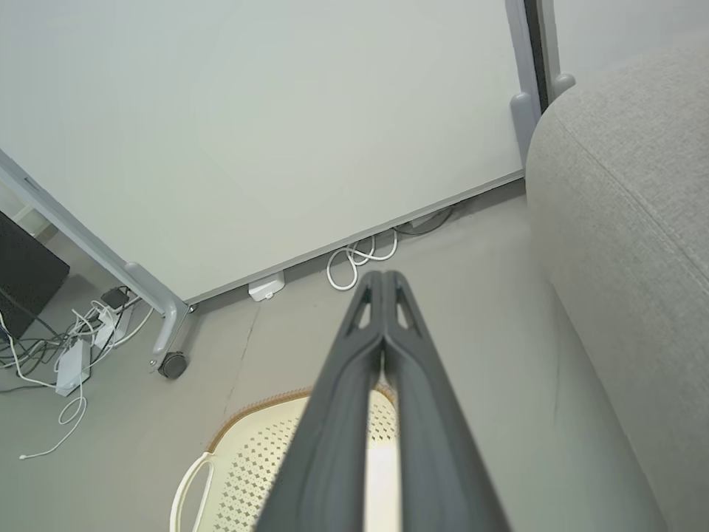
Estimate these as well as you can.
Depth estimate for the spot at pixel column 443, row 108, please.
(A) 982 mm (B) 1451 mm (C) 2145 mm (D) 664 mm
(D)
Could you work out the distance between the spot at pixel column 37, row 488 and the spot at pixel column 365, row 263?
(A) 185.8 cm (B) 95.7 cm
(B)
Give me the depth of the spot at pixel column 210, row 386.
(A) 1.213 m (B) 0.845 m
(B)
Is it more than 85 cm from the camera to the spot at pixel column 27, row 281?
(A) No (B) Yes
(B)
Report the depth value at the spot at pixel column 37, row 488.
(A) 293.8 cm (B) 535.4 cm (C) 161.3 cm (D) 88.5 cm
(D)
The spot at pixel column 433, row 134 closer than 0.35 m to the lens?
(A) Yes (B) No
(B)
